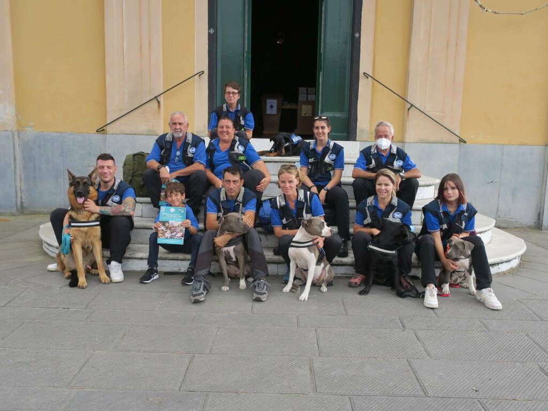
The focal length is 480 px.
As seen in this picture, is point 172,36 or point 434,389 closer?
point 434,389

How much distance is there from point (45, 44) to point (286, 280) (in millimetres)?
6300

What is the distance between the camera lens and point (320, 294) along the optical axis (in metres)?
4.88

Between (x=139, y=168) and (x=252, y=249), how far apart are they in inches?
95.6

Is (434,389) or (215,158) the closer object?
(434,389)

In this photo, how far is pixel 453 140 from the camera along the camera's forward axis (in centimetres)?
839

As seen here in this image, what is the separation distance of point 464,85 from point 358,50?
75.9 inches

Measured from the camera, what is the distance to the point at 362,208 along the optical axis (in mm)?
5180

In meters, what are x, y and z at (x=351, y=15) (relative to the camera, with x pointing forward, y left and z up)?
(8.50, -1.38, 3.37)

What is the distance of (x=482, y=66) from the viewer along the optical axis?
8.28 m

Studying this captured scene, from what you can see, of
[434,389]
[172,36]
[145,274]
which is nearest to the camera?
[434,389]

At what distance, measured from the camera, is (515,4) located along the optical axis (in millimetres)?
8180

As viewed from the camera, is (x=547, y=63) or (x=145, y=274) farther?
(x=547, y=63)

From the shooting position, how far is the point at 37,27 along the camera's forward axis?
829 cm

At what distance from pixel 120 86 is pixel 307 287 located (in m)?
5.45

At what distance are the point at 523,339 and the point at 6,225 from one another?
759cm

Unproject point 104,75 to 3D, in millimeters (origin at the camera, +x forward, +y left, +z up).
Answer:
(8359, 2956, 2267)

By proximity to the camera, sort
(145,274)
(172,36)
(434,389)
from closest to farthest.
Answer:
1. (434,389)
2. (145,274)
3. (172,36)

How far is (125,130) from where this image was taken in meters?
8.34

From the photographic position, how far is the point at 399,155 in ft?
19.3

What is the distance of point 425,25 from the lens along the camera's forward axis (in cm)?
812

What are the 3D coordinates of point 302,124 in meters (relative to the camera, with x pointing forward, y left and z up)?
(11.71, -0.70, 1.96)

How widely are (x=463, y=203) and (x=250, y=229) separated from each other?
7.30 ft
